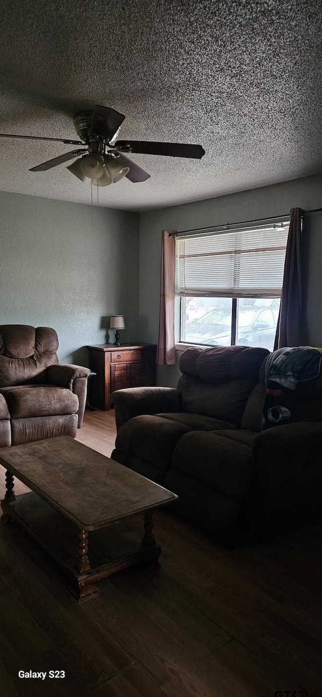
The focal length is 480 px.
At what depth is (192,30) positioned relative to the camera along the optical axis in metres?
2.00

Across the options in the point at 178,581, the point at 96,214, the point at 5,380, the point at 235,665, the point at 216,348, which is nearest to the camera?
the point at 235,665

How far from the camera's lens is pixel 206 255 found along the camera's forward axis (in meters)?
5.39

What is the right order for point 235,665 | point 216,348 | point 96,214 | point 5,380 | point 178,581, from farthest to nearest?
point 96,214, point 5,380, point 216,348, point 178,581, point 235,665

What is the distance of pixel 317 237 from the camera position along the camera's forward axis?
418 cm

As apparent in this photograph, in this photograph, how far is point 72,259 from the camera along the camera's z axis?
570 centimetres

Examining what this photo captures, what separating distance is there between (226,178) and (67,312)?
245 centimetres

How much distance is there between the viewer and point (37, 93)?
8.58ft

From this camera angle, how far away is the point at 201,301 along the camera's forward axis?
5664 mm

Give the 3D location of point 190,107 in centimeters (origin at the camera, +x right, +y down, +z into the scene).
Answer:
(17, -143, 282)

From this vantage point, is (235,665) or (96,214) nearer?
(235,665)

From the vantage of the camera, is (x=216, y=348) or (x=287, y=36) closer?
(x=287, y=36)

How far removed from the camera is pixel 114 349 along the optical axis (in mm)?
5609

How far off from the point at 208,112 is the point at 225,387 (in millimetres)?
1898

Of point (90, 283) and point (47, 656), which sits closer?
point (47, 656)

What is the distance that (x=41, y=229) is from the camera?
17.8 feet

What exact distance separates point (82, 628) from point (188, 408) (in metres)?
2.06

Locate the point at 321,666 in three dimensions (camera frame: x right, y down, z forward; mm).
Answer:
(580, 1149, 1719)

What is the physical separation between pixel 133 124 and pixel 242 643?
2.92m

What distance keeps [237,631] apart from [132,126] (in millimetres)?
2911

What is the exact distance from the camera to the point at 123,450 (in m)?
3.32

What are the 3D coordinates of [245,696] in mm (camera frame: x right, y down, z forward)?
(281, 1156, 1583)

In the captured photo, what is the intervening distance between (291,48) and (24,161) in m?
2.48
